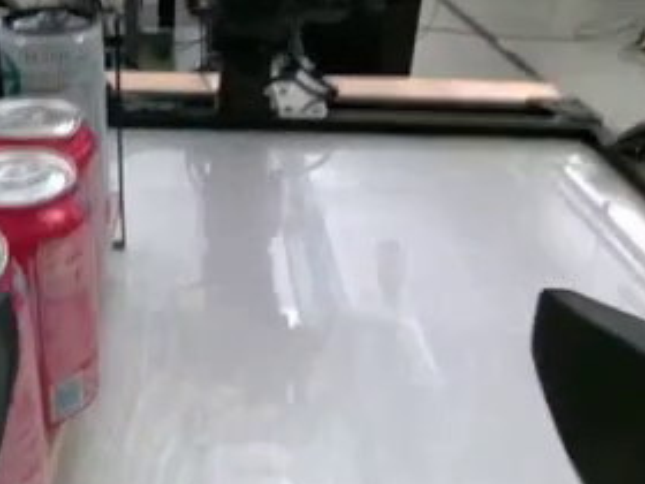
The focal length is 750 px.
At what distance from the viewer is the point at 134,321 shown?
48.2 centimetres

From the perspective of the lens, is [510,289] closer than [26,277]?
No

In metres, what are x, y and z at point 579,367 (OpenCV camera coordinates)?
(0.033, 0.016, 0.105)

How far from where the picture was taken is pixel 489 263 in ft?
1.963

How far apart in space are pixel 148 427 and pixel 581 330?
0.339 metres

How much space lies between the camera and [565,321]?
0.108 meters

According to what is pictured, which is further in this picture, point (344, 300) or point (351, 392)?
point (344, 300)

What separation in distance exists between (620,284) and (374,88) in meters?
0.428

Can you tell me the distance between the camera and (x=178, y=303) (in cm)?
50.5

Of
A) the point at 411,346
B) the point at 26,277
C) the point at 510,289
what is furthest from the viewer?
the point at 510,289

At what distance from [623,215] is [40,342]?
548 mm

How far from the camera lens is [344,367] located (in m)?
0.471

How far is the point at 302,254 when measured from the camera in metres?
0.577

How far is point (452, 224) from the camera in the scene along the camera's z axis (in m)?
0.644

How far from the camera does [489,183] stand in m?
0.724

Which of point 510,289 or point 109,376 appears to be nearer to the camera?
point 109,376

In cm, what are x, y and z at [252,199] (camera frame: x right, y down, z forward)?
(-6.2, -3.7, 64.8)

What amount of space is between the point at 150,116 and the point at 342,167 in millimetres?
208

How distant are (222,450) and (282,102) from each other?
1.578ft

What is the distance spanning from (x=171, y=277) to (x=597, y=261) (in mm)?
329

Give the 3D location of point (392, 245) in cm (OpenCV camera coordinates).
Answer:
(5.2, 0.2, 60.3)

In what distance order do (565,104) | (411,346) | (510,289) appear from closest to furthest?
(411,346) < (510,289) < (565,104)

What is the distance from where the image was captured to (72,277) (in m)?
0.309
